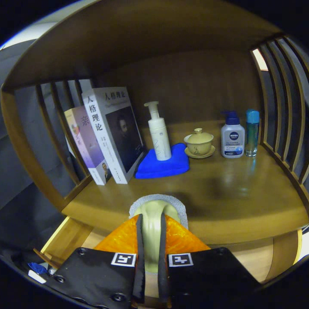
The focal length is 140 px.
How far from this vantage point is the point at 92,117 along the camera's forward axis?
0.270 m

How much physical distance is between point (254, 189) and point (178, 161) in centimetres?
19.5

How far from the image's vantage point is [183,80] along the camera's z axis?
0.348 meters

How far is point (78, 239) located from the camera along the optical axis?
0.261m

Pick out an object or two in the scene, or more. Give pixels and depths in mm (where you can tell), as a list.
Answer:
- white pump bottle (159, 133): 349 mm
- shelf roof (143, 38)
- desk (246, 202): 200 mm
- open drawer (70, 240): 239 mm
- blue cloth (162, 167): 339 mm
- lidded teacup (199, 144): 339 mm

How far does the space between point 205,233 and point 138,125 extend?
39.8 centimetres

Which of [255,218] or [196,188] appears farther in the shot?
[196,188]

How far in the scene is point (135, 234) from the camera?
93 mm

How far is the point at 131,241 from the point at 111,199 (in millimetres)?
232

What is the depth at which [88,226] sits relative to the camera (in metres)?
0.307

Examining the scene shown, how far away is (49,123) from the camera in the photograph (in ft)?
0.874

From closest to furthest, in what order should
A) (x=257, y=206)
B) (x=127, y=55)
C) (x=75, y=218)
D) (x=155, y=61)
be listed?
(x=257, y=206) < (x=75, y=218) < (x=127, y=55) < (x=155, y=61)

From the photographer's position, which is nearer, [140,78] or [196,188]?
[196,188]

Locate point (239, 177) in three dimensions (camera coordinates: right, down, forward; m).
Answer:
(0.187, 0.057, 0.263)

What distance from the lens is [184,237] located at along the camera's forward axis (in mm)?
87

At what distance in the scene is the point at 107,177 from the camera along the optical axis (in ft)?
1.206

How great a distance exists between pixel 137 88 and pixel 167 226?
0.427m

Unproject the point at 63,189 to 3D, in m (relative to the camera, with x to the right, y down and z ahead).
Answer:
(-0.582, 0.251, 0.733)
